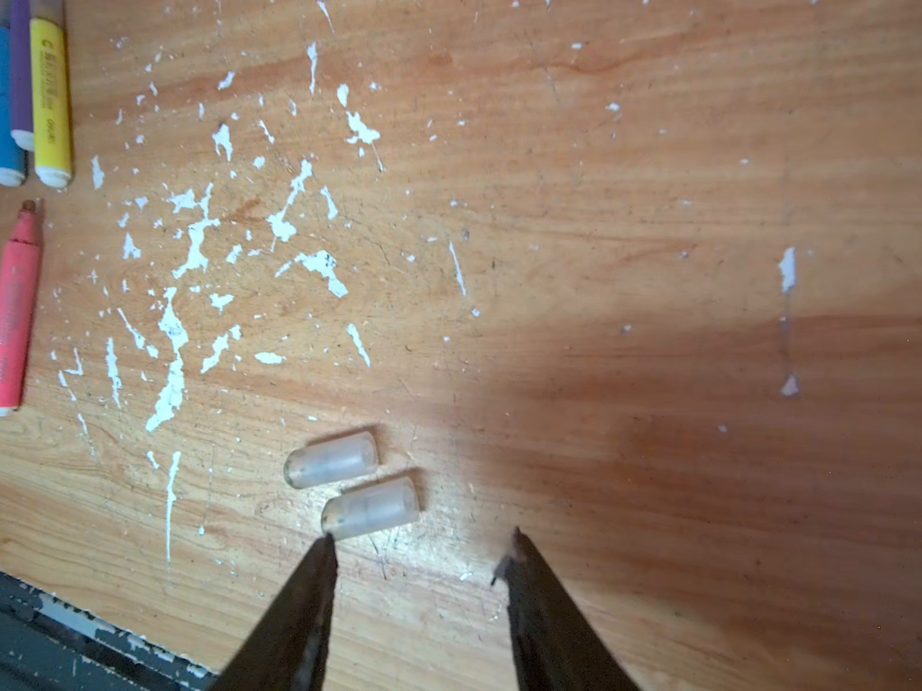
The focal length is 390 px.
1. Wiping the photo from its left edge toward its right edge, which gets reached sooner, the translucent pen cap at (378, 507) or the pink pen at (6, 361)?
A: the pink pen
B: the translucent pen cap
A: the pink pen
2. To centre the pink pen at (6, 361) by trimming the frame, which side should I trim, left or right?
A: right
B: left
A: right
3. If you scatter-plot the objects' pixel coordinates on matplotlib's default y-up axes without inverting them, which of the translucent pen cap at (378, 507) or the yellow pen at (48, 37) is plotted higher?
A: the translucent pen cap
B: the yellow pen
A: the translucent pen cap
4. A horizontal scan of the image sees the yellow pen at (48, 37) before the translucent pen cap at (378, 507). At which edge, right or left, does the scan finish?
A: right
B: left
A: right
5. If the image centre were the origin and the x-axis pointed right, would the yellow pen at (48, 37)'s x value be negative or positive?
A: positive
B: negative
B: negative
